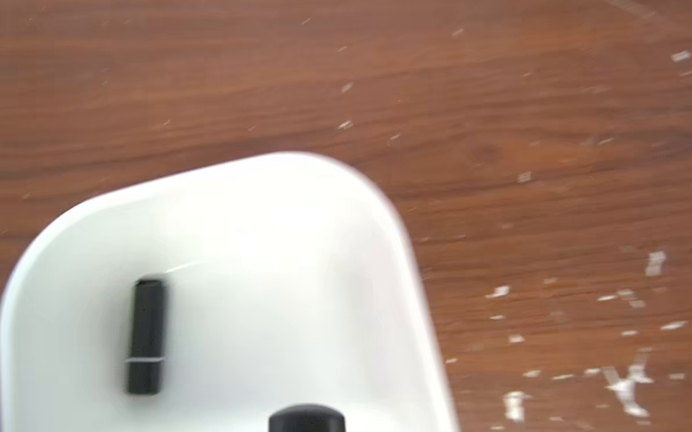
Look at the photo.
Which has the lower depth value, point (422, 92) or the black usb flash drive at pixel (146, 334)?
the black usb flash drive at pixel (146, 334)
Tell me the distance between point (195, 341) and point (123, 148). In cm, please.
about 11.9cm
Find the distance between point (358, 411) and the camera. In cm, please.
about 19.8cm
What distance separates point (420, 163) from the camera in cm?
about 24.1cm
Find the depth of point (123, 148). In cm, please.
about 23.2cm
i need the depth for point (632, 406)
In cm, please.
about 21.0cm
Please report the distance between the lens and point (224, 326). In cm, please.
about 20.5cm
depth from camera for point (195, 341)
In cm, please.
about 20.2cm
